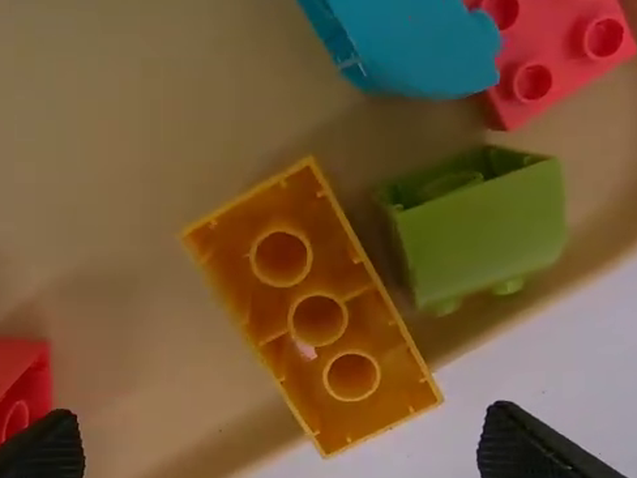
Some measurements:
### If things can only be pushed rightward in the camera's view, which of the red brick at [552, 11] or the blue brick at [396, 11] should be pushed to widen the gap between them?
the red brick

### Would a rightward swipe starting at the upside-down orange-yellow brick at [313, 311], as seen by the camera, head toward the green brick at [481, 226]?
yes

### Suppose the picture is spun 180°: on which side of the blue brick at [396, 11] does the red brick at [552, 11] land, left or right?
left

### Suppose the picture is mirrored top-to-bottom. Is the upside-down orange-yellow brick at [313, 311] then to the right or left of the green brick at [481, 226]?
left

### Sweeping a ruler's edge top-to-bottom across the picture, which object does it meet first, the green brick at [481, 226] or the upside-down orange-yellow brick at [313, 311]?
the green brick

